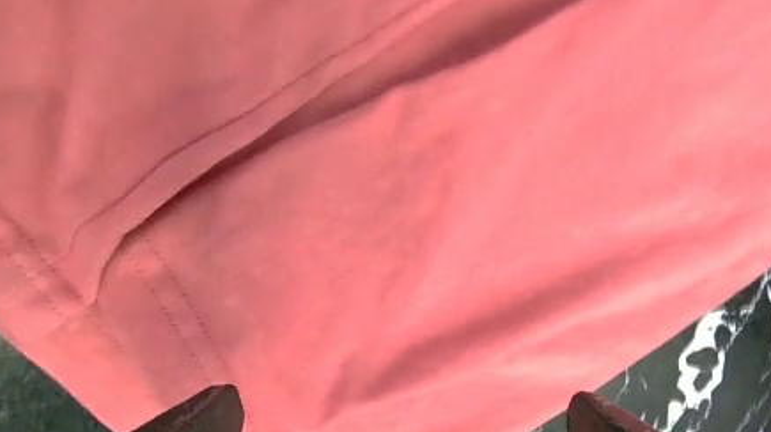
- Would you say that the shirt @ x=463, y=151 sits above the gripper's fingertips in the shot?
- Yes.
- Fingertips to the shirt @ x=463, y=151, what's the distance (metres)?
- 0.087 metres.
